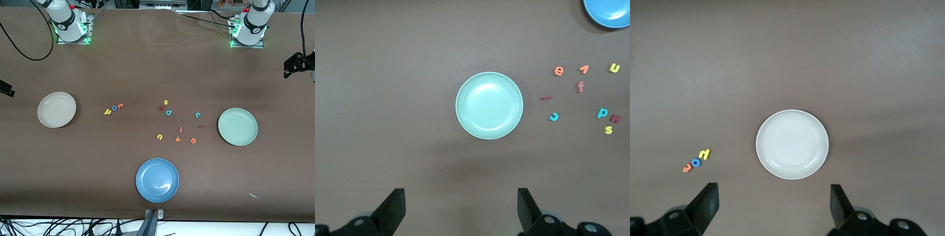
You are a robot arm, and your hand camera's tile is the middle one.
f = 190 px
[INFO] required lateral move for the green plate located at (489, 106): right
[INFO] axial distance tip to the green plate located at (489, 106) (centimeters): 42.0
